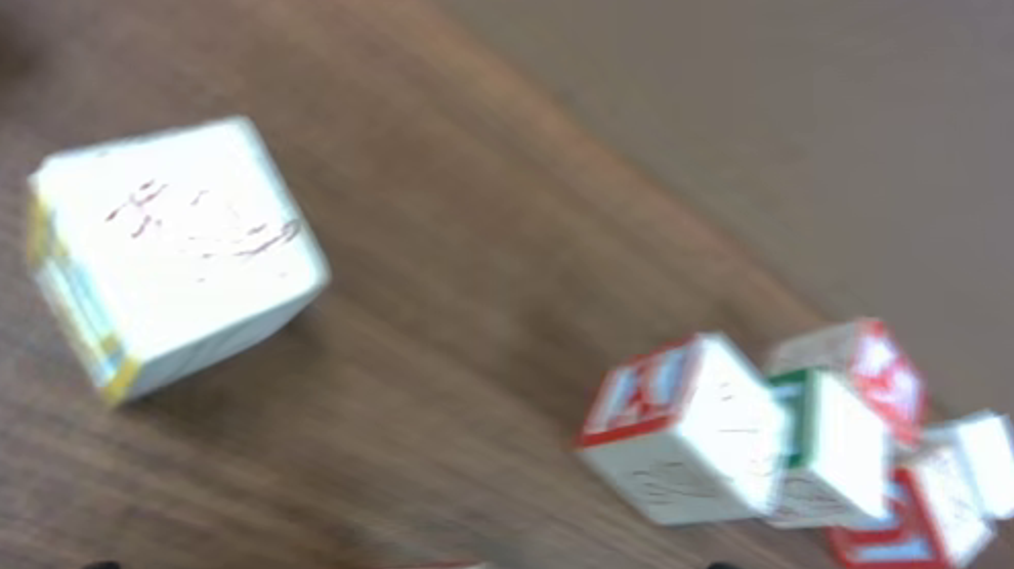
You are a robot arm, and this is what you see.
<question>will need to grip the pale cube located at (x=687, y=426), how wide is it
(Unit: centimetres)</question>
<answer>I'd estimate 4.4 cm.</answer>
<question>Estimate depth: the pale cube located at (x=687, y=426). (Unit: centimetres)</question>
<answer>It's 13.7 cm away.</answer>
